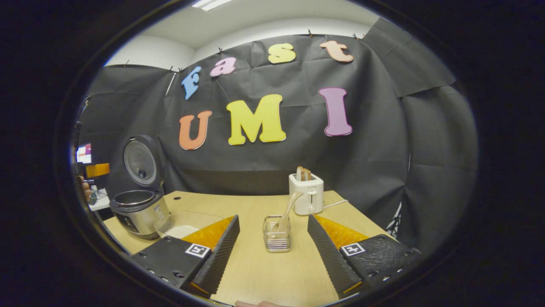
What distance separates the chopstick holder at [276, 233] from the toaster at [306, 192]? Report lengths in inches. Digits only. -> 9.7
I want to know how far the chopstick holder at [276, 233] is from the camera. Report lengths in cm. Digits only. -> 33.3
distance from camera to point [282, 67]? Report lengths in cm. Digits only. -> 69.0
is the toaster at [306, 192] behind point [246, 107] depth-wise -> no
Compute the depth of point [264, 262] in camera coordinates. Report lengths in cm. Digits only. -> 29.7
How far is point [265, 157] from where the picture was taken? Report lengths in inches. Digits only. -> 30.9
